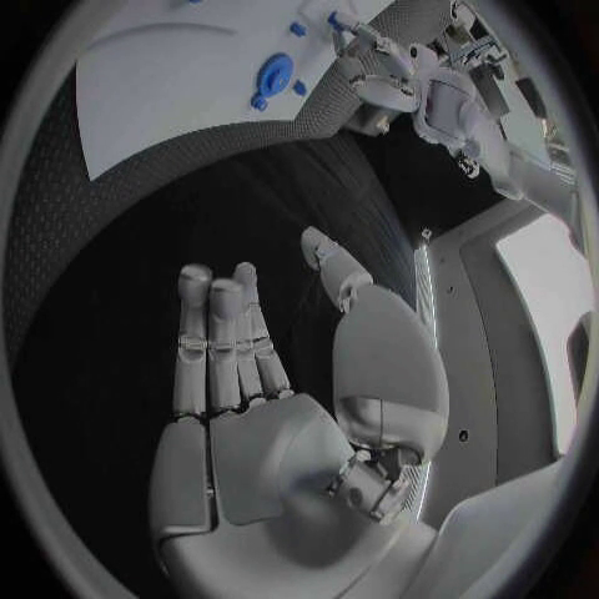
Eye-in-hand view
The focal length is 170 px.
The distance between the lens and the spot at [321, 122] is 0.431 metres.
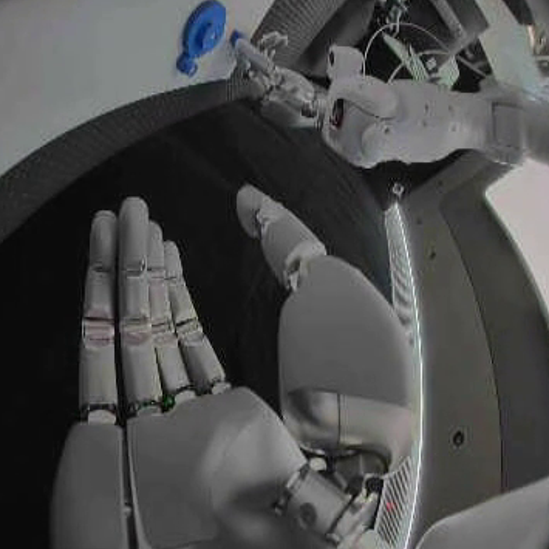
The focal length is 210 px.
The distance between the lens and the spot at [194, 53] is 0.171 metres.
